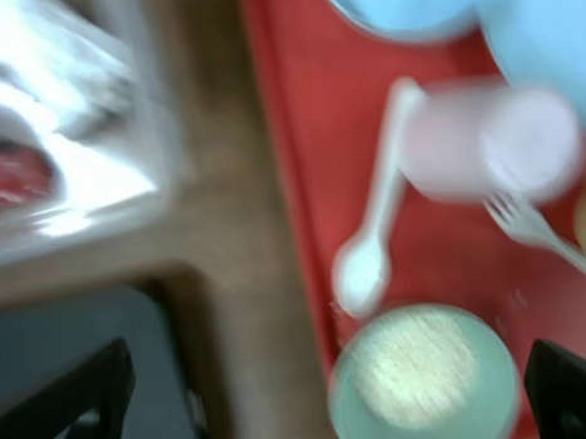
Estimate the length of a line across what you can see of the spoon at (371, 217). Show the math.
Real span ≈ 16.8 cm
Edges: (353, 317), (397, 81)
Span in the image = sqrt((397 - 353)^2 + (317 - 81)^2) = 240 px
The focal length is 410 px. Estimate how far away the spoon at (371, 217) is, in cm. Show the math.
Depth = focal length * real span / span in the image = 410 * 16.8 / 240 = 28.7 cm
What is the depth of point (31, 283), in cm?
27.8
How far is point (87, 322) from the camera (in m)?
0.279
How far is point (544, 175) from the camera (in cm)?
19.9
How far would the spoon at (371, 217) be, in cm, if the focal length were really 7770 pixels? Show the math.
Depth = focal length * real span / span in the image = 7770 * 16.8 / 240 = 543.9 cm
